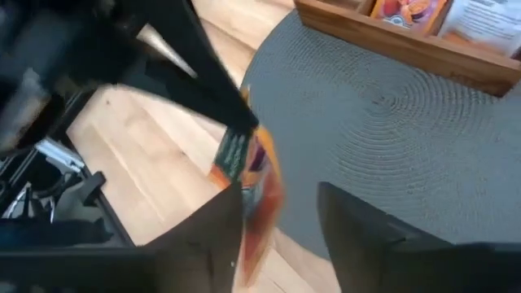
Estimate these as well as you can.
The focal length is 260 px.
> If the hand keeps moving straight where it points, how far until the fingertips are level with the wooden tray at 483,70? Roughly is fine.
around 15 centimetres
> Looking at the wrist camera feed, what's the up/down separation between the wooden tray at 483,70 and the gripper's pointing line? Roughly is fine.
up by 4 centimetres
> What's the horizontal offset of the wooden tray at 483,70 from the tool tip in this view? Roughly is fine.
right by 19 centimetres
